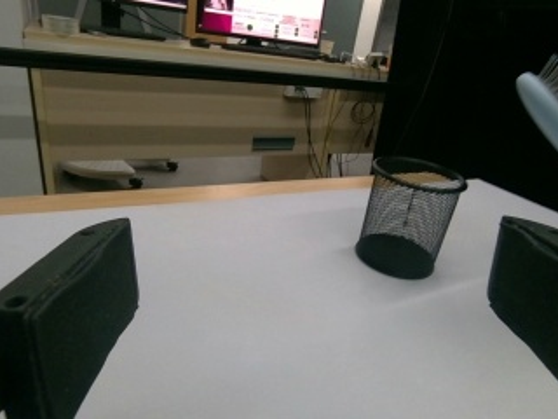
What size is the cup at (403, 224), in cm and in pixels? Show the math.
Real span ≈ 12.5 cm
Opposite edges: (387, 274), (424, 161)
Apparent span = √((424 - 387)² + (274 - 161)²) = 119 px
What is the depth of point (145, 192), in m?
0.53
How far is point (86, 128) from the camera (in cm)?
134.2
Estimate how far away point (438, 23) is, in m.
1.39
